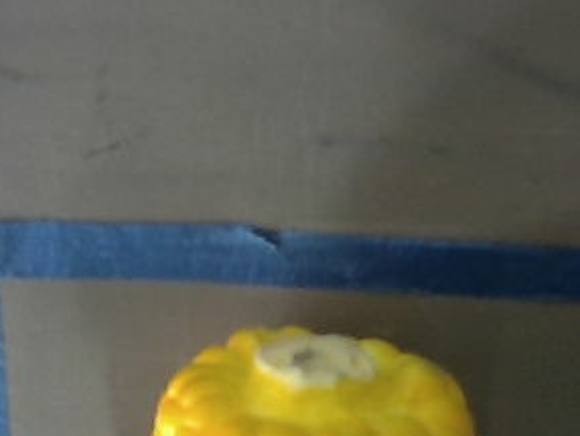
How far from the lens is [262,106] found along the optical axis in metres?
0.15

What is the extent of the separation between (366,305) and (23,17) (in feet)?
0.24

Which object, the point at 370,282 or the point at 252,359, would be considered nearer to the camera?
the point at 252,359

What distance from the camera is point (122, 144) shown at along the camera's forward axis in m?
0.15

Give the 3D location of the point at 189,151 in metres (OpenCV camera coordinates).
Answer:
(-0.016, -0.011, 0.155)

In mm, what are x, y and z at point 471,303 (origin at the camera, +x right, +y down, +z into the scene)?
(31, 15, 162)

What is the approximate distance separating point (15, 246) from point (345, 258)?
57 mm

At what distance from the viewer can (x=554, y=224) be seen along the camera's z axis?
0.16 metres

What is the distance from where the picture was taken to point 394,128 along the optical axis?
153 mm

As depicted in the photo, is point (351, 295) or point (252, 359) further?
point (351, 295)

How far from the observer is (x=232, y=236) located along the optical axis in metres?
0.16

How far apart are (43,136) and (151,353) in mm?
42

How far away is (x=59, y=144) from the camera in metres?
0.15

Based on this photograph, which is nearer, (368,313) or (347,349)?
(347,349)

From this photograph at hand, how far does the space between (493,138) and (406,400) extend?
46 millimetres

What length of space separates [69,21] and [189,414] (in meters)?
0.06

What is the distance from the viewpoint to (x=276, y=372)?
0.14m

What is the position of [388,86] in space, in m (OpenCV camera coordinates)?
(0.016, -0.021, 0.151)

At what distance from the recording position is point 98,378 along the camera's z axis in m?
0.17

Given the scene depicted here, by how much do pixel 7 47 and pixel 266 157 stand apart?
4.5 centimetres

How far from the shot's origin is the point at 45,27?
15.0cm
